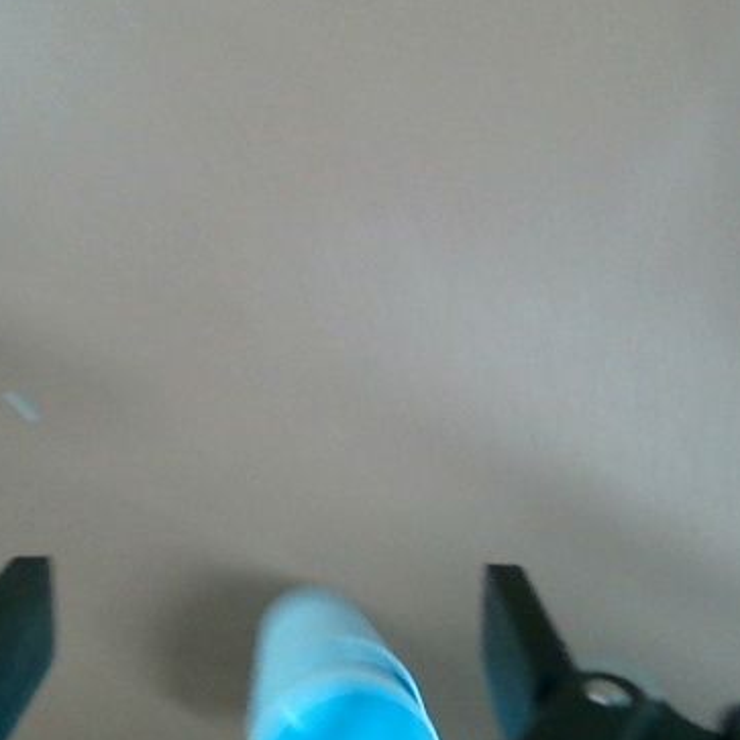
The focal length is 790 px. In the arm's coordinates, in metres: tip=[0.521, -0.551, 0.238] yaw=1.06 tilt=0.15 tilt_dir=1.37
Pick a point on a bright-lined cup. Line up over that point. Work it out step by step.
Bright-lined cup: pixel (345, 702)
Spot straight below the gripper: (231, 417)
Error right in the picture ~ 0.034 m
Error up in the picture ~ -0.081 m
Picture right, in the arm's axes = (cos(yaw), sin(yaw)) = (cos(1.06), sin(1.06)) = (0.489, 0.872)
Picture up, in the arm's axes = (-sin(yaw), cos(yaw)) = (-0.872, 0.489)
Move = error right * picture right + error up * picture up = 0.034 * (0.489, 0.872) + (-0.081) * (-0.872, 0.489) = (0.087, -0.010) m
Target = tip + move = (0.521, -0.551) + (0.087, -0.010) = (0.608, -0.561) m
Distance to move = sqrt(0.087**2 + (-0.010)**2) = 0.088 m
Lined up before moving (within 0.02 m)? 0.088 >= 0.02, so no
